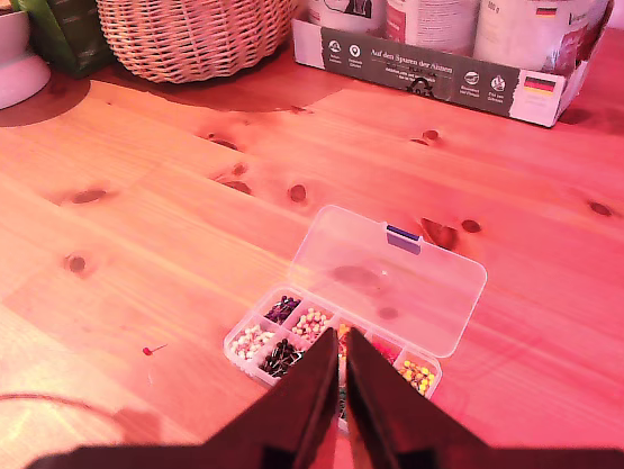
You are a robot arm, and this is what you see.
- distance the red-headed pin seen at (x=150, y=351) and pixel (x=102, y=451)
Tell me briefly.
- approx 25.6 cm
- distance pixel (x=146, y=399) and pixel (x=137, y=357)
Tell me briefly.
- approx 2.9 cm
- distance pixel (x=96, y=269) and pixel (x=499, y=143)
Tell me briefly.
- approx 31.9 cm
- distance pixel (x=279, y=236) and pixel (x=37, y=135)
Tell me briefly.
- approx 27.0 cm
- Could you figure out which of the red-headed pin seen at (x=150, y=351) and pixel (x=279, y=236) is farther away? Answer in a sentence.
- Pixel (x=279, y=236) is further away.
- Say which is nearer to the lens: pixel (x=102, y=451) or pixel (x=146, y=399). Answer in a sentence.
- Pretty sure it's pixel (x=102, y=451).
